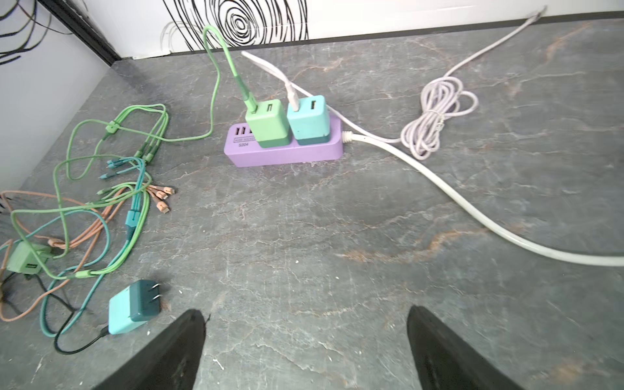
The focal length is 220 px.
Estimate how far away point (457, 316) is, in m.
0.188
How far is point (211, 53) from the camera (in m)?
0.449
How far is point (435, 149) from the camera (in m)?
0.251
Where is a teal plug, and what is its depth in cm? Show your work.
Position in the image: (308, 121)
Edges: (290, 124), (329, 117)
Apparent size = sqrt((329 - 290)^2 + (124 - 117)^2) = 40 px
Real size: about 4.2 cm
Distance from the camera = focal length * real size / apparent size = 220 * 4.2 / 40 = 23.1 cm
